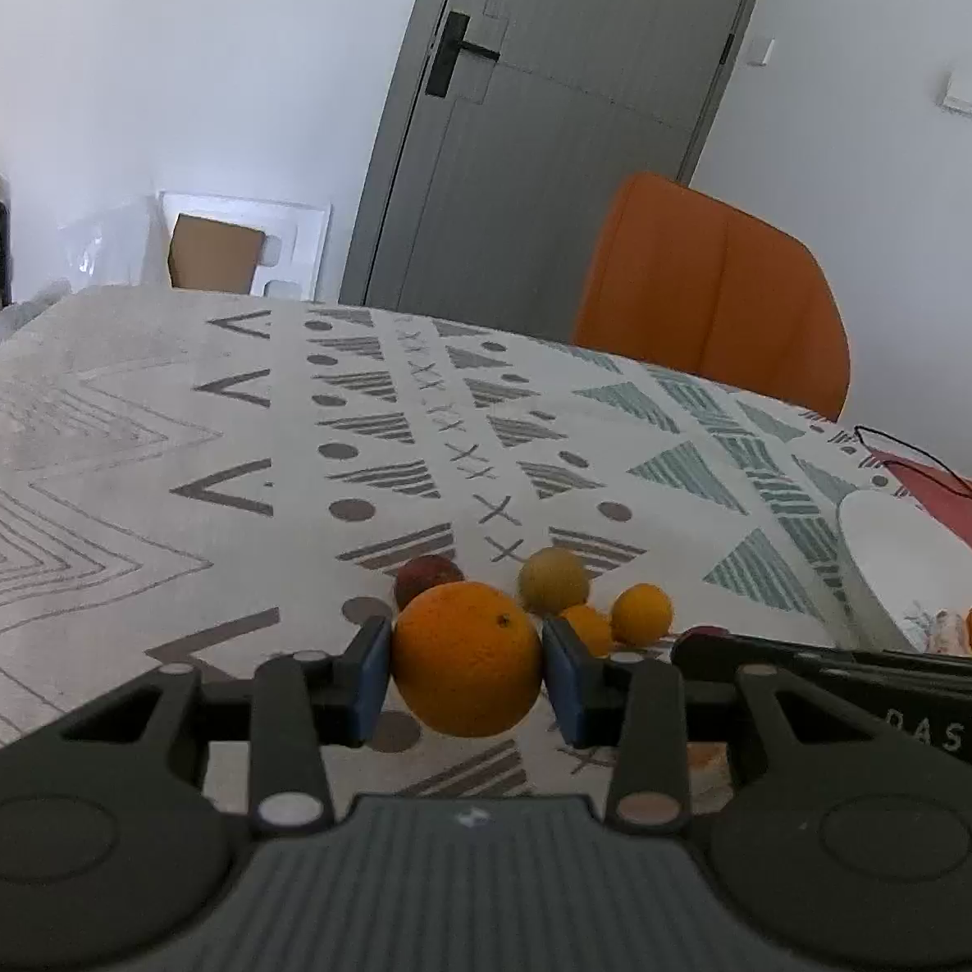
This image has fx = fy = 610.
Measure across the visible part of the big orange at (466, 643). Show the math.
Actual size ≈ 3.6 cm
Opposite edges: (466, 581), (466, 737)
Size in pixels = 737 - 581 = 156 px
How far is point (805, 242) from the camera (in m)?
1.148
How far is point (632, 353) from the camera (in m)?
0.696
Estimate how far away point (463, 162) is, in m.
1.432
